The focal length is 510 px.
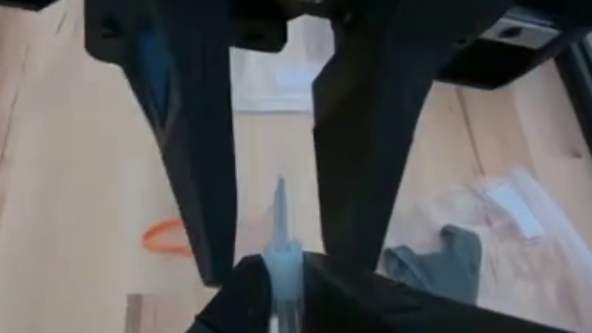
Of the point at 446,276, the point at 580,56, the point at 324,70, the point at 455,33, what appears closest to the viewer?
the point at 455,33

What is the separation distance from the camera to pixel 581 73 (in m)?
0.467

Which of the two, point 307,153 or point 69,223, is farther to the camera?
point 307,153

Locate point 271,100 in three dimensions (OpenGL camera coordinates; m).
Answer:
(-0.021, 0.053, -0.411)

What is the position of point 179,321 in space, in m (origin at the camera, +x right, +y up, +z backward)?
(-0.074, -0.098, -0.309)

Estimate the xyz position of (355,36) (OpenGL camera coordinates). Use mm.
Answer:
(16, 35, -142)

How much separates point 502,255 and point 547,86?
0.587 feet

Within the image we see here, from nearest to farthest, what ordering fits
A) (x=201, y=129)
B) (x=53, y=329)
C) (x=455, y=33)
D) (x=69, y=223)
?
(x=201, y=129), (x=455, y=33), (x=53, y=329), (x=69, y=223)

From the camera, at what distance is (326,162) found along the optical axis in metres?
0.138

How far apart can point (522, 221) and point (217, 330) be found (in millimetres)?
376

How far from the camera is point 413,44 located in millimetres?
126

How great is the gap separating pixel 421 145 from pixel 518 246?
10.1cm

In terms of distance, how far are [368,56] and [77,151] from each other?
0.285 metres

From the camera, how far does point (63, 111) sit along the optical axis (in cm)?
36.7

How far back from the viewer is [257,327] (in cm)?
6.9

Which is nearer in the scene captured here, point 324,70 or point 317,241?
point 324,70

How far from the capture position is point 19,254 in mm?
307

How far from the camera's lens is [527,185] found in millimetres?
417

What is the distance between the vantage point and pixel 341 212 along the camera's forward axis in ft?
0.398

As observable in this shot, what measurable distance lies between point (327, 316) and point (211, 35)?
64 millimetres

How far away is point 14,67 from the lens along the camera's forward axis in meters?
0.377

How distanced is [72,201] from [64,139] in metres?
0.052

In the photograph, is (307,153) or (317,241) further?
(307,153)
